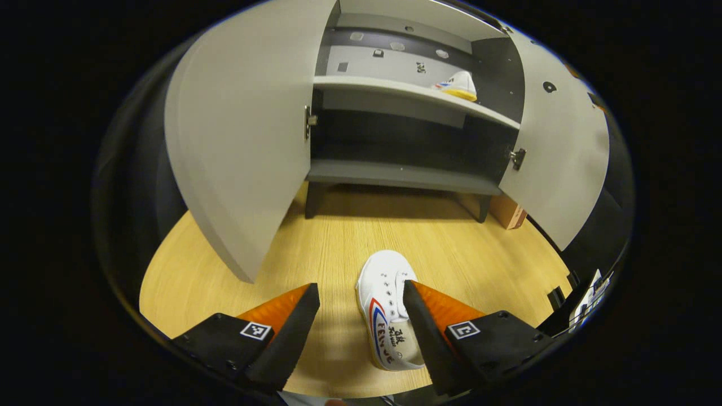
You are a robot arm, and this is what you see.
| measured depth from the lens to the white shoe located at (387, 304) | 214 mm |
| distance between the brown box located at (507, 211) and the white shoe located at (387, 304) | 496 mm |
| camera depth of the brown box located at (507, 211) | 429 mm |
